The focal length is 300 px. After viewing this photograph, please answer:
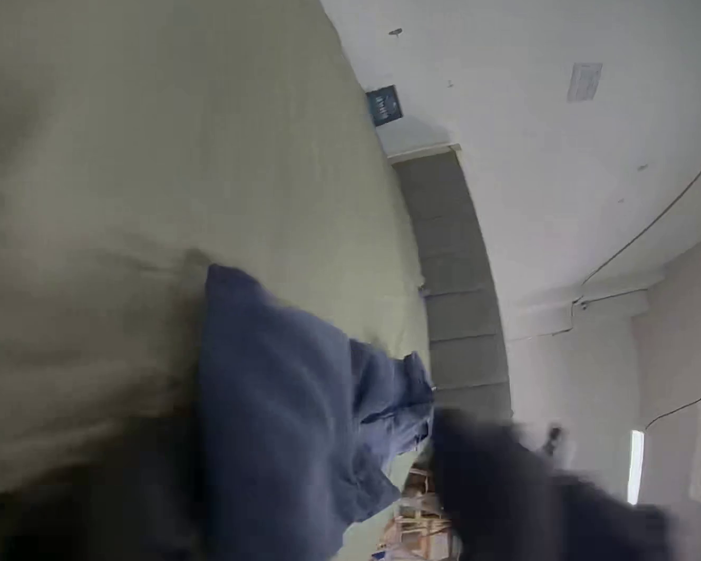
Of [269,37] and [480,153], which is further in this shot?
[480,153]

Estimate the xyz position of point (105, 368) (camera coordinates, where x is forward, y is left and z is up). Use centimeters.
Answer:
(6.0, 6.6, -2.4)

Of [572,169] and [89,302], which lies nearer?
[89,302]

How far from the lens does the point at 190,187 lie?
0.341 feet

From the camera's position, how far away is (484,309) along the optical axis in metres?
0.957

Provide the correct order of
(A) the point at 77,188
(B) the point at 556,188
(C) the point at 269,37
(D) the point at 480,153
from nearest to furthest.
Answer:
(A) the point at 77,188, (C) the point at 269,37, (D) the point at 480,153, (B) the point at 556,188

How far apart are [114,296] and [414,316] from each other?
0.755 m

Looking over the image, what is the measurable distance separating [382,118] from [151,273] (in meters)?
1.211

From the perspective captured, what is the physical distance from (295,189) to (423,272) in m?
0.889

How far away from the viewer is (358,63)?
0.834 meters

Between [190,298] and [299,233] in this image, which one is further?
[299,233]

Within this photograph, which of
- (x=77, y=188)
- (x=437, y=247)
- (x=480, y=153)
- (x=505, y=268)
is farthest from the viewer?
(x=505, y=268)

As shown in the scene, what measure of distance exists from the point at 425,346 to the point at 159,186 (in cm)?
87.3

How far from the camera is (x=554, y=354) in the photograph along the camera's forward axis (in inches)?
128.10

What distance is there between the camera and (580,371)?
121.56 inches

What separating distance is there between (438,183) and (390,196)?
45.0 cm

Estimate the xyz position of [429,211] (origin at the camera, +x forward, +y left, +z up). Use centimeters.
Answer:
(111.8, -30.8, 26.8)

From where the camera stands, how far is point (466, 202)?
1.096 metres

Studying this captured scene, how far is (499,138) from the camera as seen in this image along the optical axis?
3.972 feet

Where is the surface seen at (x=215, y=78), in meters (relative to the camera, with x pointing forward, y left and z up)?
(0.124, 0.069, 0.109)

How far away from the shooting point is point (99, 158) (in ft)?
0.207

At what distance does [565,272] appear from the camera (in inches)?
103.78

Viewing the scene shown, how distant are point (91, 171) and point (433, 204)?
1.166 metres
